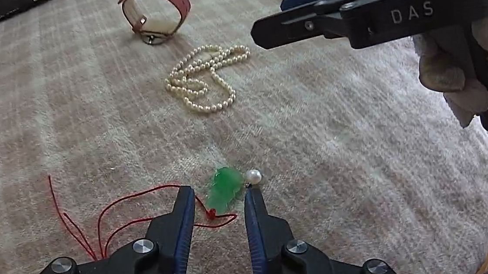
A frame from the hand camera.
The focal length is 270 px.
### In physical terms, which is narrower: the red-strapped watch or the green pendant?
the green pendant

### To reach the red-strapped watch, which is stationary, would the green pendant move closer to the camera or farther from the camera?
farther

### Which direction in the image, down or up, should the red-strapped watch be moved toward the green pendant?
down

